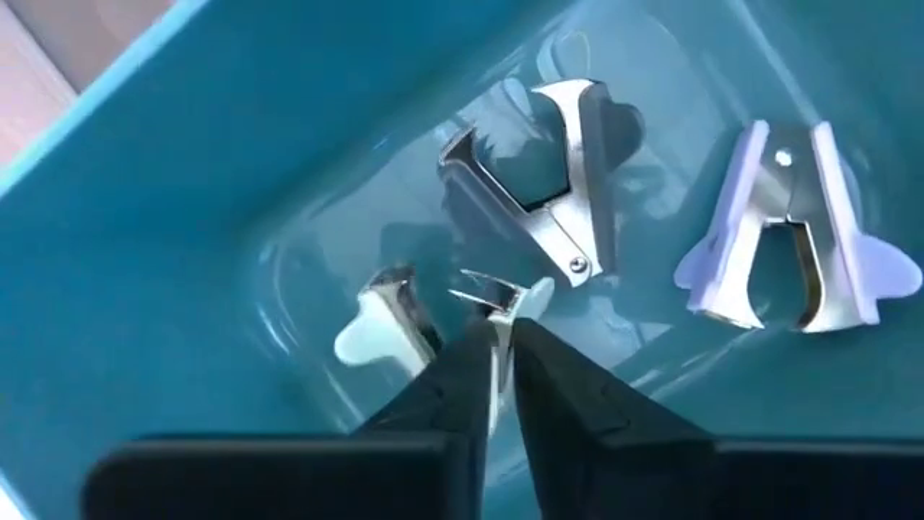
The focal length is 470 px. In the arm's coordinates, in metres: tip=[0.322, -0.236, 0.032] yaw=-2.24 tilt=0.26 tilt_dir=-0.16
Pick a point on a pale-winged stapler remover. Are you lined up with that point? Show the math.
Pale-winged stapler remover: at (378, 321)
Spot straight below the gripper: (507, 317)
Error right in the image ~ -0.035 m
Error up in the image ~ -0.002 m
Image right, in the arm's axes = (cos(yaw), sin(yaw)) = (cos(-2.24), sin(-2.24)) = (-0.620, -0.784)
Image up, in the arm's axes = (-sin(yaw), cos(yaw)) = (0.784, -0.620)
Move = error right * image right + error up * image up = -0.035 * (-0.620, -0.784) + (-0.002) * (0.784, -0.620) = (0.020, 0.029) m
New position = tip + move = (0.322, -0.236) + (0.020, 0.029) = (0.342, -0.207) m
Length of the move = sqrt(0.020**2 + 0.029**2) = 0.035 m
Lined up (within 0.02 m)? 0.035 >= 0.02, so no
